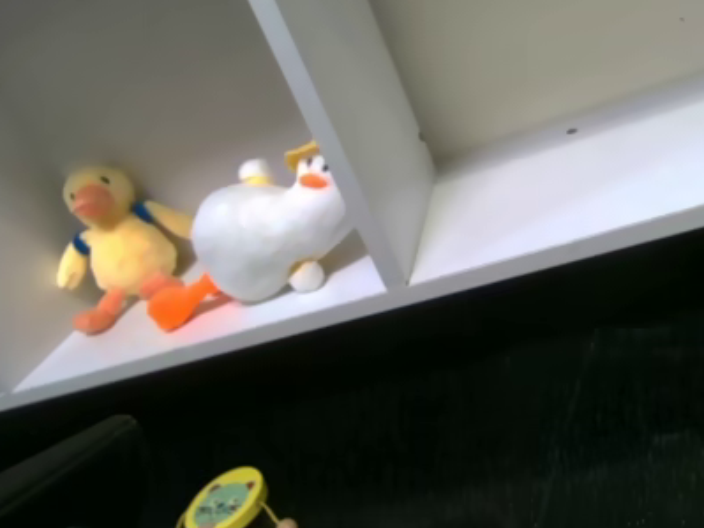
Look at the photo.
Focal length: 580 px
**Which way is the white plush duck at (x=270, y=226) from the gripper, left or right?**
left

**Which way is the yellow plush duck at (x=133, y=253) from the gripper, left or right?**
left

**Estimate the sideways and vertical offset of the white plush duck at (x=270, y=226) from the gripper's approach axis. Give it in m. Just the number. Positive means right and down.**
-0.096, 0.073

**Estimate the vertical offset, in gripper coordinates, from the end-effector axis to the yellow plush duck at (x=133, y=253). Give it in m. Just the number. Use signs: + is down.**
0.135

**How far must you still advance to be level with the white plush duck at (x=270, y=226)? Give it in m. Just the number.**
0.244

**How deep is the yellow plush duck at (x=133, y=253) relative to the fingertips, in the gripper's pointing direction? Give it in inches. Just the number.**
12.8

